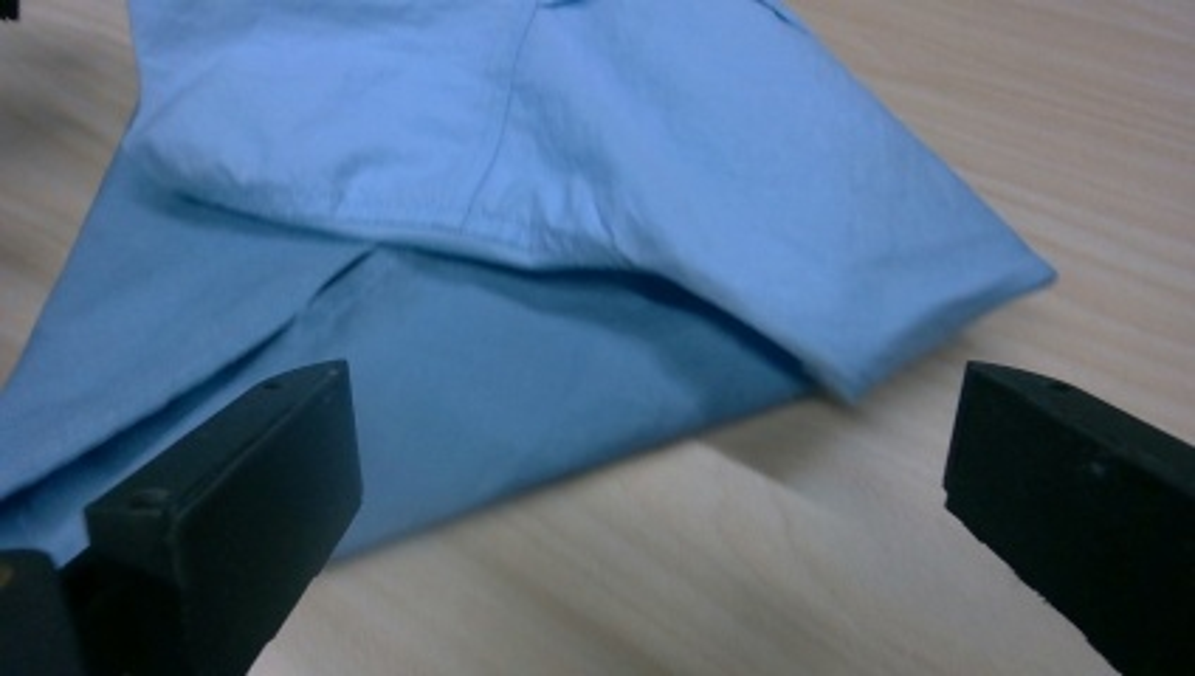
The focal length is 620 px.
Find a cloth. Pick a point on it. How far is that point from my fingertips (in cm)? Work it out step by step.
Where the fingertips would meet: pixel (645, 373), depth ≈ 11.2 cm
Cloth: pixel (581, 207), depth ≈ 16.3 cm
Ahead = object depth - fingertip depth = 16.3 - 11.2 = 5.1 cm
Right of the fingertips ≈ -1.3 cm
Down from the fingertips ≈ -4.1 cm
Distance = sqrt(ahead^2 + right^2 + down^2) = sqrt(5.1^2 + (-1.3)^2 + (-4.1)^2) = 6.7 cm
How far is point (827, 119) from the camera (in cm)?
17.5
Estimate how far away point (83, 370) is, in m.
0.152
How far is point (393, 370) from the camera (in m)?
0.150
